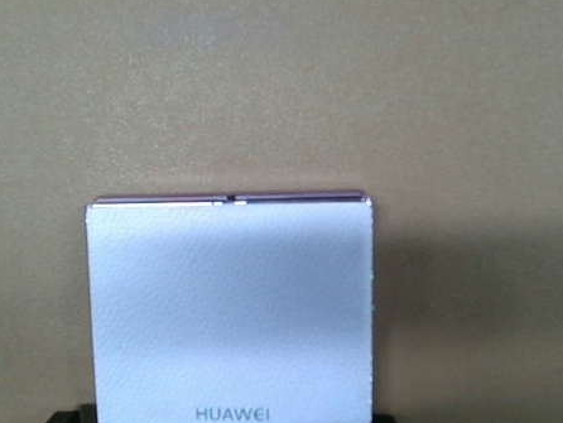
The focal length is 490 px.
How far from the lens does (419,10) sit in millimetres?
138

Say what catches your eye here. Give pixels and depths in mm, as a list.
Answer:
- Huawei phone (230, 350): 124 mm

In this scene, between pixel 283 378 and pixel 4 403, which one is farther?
pixel 4 403

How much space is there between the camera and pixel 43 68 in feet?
0.464

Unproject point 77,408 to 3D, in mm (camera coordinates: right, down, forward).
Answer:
(-63, 61, 144)

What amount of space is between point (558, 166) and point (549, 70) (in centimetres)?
2.6

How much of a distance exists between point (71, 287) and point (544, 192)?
0.455 feet

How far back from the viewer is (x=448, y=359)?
14.0cm

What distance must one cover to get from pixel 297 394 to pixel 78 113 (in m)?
0.100

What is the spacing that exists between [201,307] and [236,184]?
3.7 cm

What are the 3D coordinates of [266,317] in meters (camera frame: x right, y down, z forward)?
(-0.004, 0.027, 0.124)

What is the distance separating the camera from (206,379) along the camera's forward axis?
12.4 cm

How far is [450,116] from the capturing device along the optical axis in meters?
0.138

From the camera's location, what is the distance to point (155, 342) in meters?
0.124

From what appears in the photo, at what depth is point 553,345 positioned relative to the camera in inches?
5.45

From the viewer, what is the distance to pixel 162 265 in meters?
0.124
